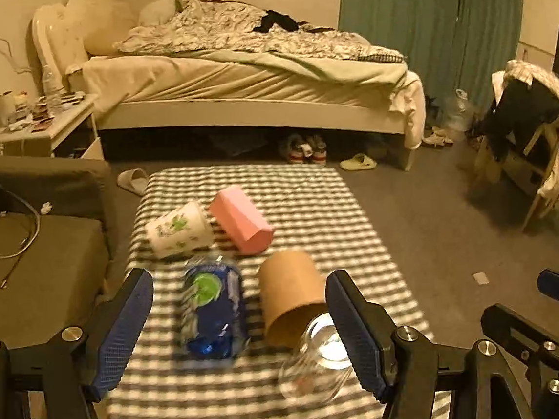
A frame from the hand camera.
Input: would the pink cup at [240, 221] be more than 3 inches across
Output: no
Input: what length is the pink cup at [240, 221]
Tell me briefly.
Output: That's around 4.2 inches.
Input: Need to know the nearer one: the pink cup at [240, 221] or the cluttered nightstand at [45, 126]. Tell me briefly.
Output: The pink cup is in front.
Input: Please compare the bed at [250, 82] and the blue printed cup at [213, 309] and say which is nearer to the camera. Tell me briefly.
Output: The blue printed cup, it seems.
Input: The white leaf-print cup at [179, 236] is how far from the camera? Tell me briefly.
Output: Estimated at 15.1 inches.
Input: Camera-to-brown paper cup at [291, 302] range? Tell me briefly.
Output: Maybe 10.6 inches.
